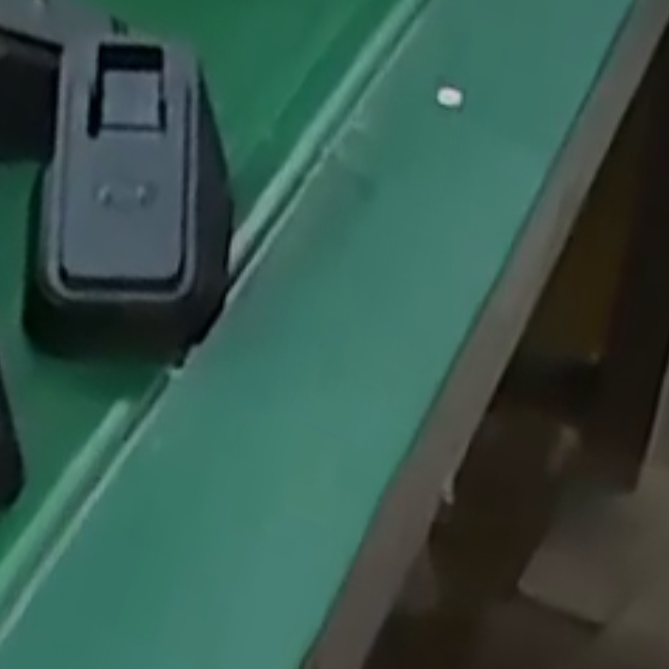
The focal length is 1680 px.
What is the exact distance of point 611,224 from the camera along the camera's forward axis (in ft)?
3.67

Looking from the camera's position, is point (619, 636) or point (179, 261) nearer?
point (179, 261)

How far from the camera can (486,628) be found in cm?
119.6

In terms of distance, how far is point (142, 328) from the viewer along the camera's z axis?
1.170 feet

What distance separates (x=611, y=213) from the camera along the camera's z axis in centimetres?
111.5

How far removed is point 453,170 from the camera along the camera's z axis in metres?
0.42

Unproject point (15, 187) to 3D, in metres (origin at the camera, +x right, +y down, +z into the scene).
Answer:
(-0.076, -0.035, 0.405)

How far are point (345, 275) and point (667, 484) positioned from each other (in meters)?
0.86

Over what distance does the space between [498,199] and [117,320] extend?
11.4cm

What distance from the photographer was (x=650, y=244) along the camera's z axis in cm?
113.6

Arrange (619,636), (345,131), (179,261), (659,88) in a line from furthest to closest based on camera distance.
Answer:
1. (619,636)
2. (659,88)
3. (345,131)
4. (179,261)

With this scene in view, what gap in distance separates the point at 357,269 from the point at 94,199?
0.220 ft

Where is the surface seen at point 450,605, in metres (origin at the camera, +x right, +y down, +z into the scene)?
(0.082, 0.193, 1.187)

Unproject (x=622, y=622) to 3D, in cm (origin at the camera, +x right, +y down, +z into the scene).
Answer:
(20.8, 20.8, 120.1)

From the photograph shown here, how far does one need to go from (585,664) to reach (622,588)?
6.1 cm

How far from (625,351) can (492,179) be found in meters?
0.77

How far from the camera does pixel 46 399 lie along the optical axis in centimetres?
37.0

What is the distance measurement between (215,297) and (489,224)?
0.08 m

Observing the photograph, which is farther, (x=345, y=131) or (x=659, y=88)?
(x=659, y=88)

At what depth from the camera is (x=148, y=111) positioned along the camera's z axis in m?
0.37

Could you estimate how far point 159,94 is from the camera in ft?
1.22

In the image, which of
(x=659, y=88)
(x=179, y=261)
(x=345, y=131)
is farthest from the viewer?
(x=659, y=88)
